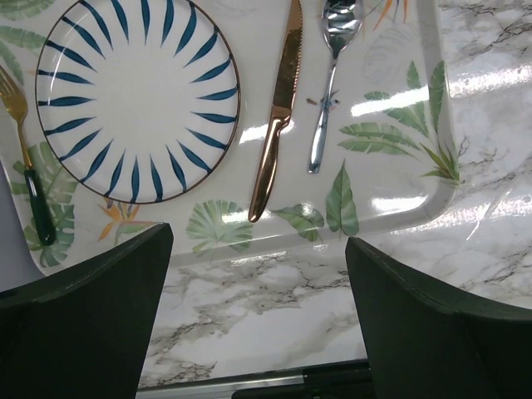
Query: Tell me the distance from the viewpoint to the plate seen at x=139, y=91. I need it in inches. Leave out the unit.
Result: 12.5
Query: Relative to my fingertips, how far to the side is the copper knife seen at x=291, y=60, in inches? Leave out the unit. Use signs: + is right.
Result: 1.1
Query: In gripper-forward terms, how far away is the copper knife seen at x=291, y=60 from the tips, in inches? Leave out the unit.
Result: 8.7
